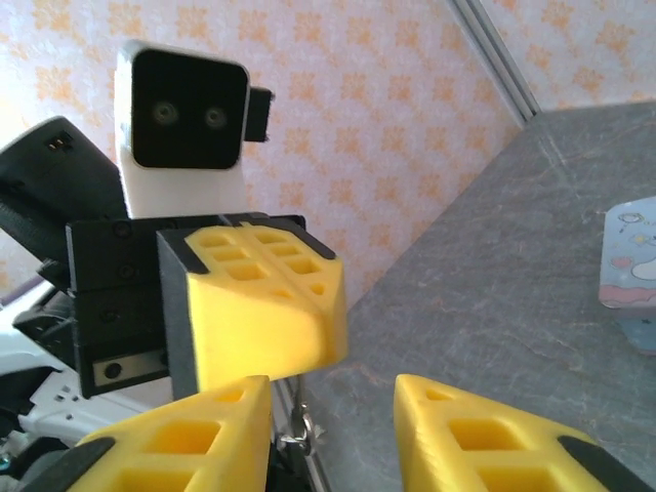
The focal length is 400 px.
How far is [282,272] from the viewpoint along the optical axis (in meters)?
0.12

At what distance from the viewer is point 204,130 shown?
15.5cm

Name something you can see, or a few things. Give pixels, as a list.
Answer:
- small ring (299, 428)

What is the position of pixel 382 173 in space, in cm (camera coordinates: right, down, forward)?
(9.8, -13.3, 77.7)

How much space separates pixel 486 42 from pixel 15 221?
0.81 metres

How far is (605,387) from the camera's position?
0.36 m

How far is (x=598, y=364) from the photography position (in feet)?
1.25

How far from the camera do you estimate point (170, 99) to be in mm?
144

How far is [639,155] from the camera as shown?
528mm

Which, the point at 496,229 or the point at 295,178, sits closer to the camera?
the point at 496,229

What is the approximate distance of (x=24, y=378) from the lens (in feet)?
1.33

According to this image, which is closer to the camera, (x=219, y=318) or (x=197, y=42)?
(x=219, y=318)

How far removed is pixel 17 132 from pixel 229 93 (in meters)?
0.61

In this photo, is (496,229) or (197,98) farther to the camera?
(496,229)

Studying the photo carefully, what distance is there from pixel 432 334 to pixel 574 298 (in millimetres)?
186

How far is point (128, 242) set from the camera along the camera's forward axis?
0.467 feet

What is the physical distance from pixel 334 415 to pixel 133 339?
0.48 m

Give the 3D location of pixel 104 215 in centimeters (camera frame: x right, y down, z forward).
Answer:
(-11.4, -1.3, 19.8)
